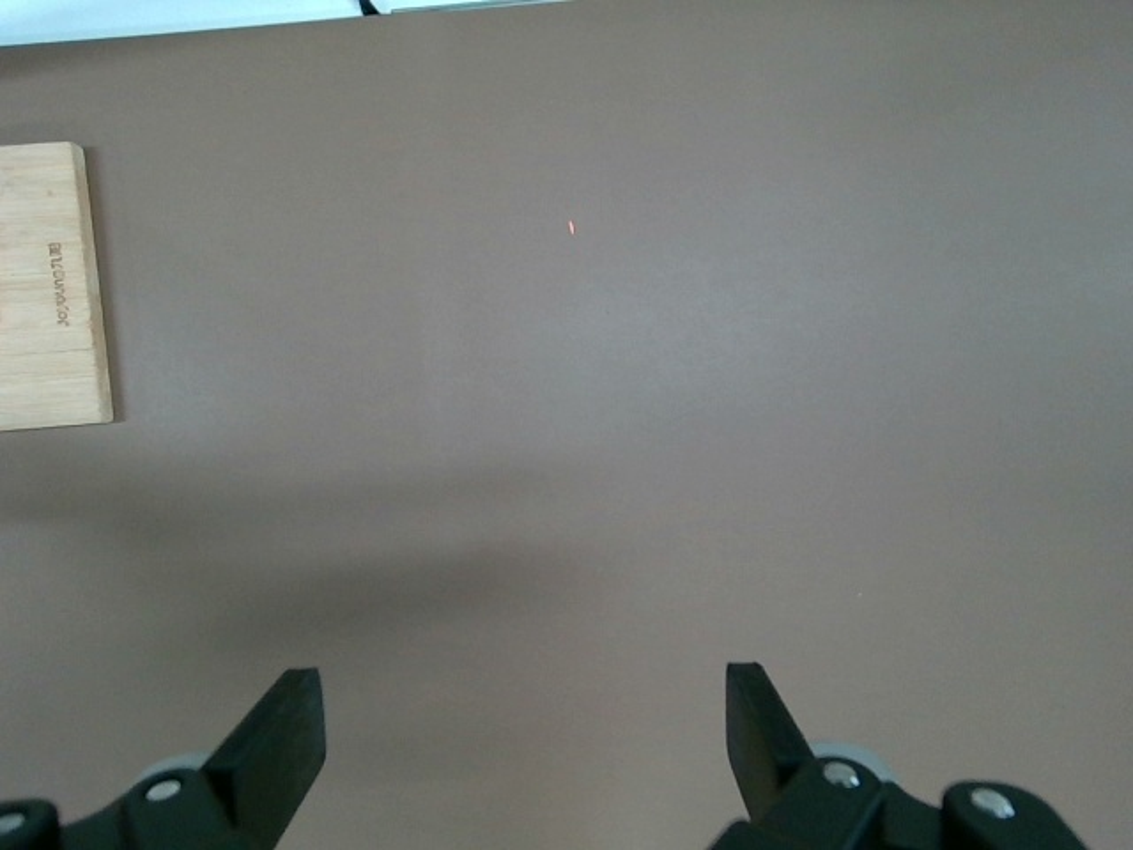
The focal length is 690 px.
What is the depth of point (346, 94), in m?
0.583
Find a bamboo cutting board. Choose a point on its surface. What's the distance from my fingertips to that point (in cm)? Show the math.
Where the fingertips would meet: pixel (525, 677), depth ≈ 16.4 cm
Bamboo cutting board: pixel (53, 340), depth ≈ 57.9 cm
Forward = object depth - fingertip depth = 57.9 - 16.4 = 41.5 cm
Right of the fingertips ≈ -43.0 cm
Down from the fingertips ≈ -13.4 cm
Total distance = √(forward² + right² + down²) = √(41.5² + (-43.0)² + (-13.4)²) = 61.2 cm
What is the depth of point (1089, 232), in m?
0.591
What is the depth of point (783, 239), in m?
0.591
